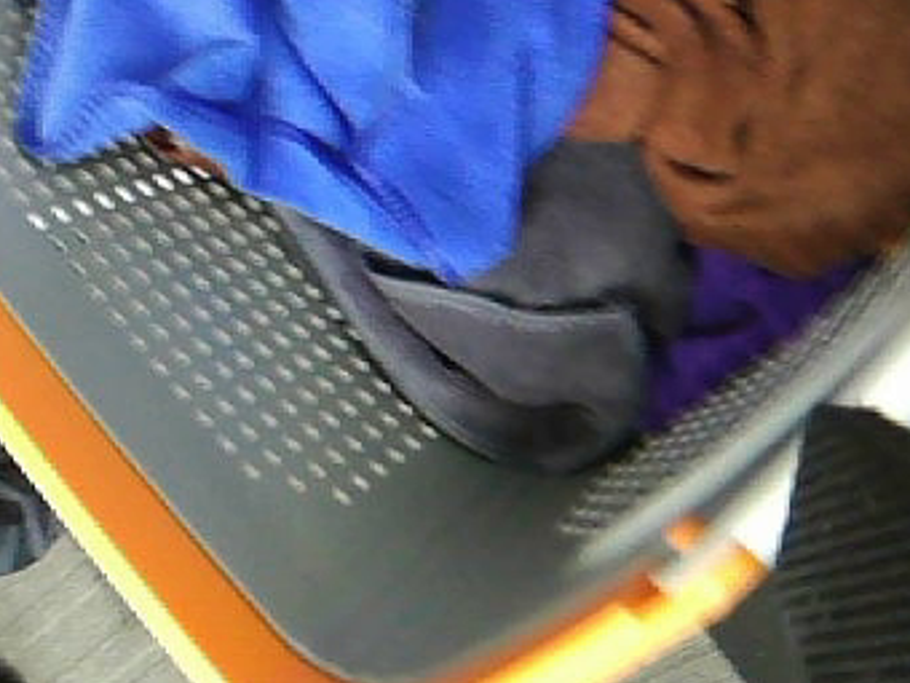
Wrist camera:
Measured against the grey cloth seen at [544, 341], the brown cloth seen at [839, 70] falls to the right in the image.
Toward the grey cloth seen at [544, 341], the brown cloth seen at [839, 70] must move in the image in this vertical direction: down.
